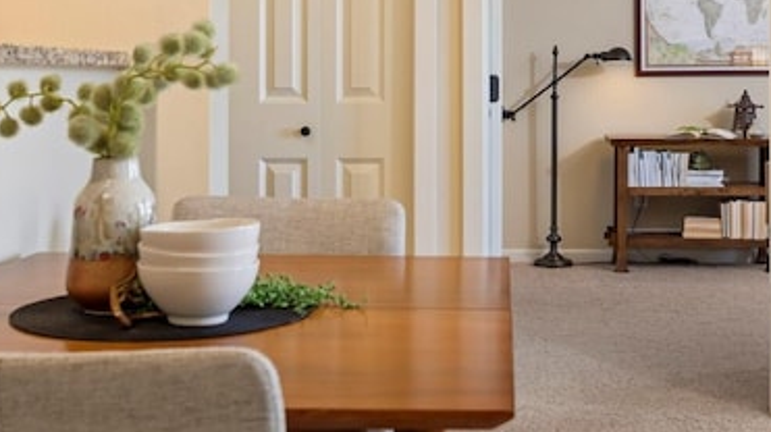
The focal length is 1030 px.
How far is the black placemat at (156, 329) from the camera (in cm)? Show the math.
Opposite edges: (17, 308), (292, 324)
Real size ≈ 33.0 cm
Apparent size = sqrt((292 - 17)^2 + (324 - 308)^2) = 275 px
Depth = focal length * real size / apparent size = 1030 * 33.0 / 275 = 123.6 cm
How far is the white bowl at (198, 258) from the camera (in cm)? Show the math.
Opposite edges: (139, 256), (258, 257)
Real size ≈ 14.0 cm
Apparent size = sqrt((258 - 139)^2 + (257 - 256)^2) = 119 px
Depth = focal length * real size / apparent size = 1030 * 14.0 / 119 = 121.2 cm
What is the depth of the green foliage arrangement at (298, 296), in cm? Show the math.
Opposite edges: (245, 295), (358, 306)
Real size ≈ 14.8 cm
Apparent size = sqrt((358 - 245)^2 + (306 - 295)^2) = 114 px
Depth = focal length * real size / apparent size = 1030 * 14.8 / 114 = 133.7 cm
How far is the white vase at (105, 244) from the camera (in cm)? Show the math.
Opposite edges: (134, 156), (81, 306)
Real size ≈ 19.9 cm
Apparent size = sqrt((134 - 81)^2 + (306 - 156)^2) = 159 px
Depth = focal length * real size / apparent size = 1030 * 19.9 / 159 = 128.9 cm
